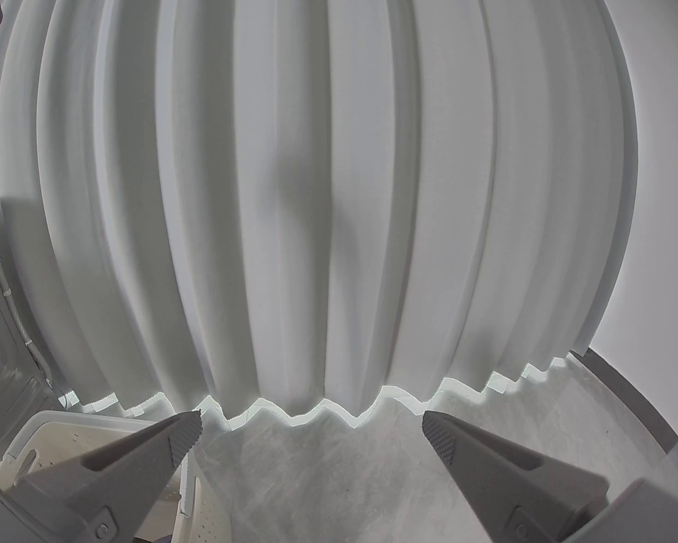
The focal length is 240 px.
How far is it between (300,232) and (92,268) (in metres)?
0.591

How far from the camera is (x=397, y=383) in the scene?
77.0cm

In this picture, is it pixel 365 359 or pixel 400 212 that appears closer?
pixel 400 212

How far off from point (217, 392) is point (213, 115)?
27.66 inches

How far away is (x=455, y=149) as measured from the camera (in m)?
0.515

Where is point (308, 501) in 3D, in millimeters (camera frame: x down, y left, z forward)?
(562, 57, 434)

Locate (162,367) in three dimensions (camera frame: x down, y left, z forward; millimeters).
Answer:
(266, 495, 534)

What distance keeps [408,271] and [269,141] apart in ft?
1.520

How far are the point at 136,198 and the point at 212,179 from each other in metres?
0.189

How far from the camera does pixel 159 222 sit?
0.479 meters

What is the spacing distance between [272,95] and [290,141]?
101 millimetres

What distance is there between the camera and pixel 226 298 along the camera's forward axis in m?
0.543

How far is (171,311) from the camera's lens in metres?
0.542

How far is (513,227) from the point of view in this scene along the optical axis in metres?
0.595

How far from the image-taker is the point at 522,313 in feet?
2.363

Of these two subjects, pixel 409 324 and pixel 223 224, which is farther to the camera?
pixel 409 324

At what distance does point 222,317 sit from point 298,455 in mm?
448

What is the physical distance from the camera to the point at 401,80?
0.430 m

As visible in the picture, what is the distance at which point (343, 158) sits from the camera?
505 mm

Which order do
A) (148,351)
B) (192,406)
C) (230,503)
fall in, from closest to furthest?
(230,503), (148,351), (192,406)

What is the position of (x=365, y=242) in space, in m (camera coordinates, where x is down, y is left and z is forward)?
(-0.065, -0.060, 0.540)

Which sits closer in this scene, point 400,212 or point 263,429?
point 400,212

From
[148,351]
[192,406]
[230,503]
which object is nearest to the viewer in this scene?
[230,503]
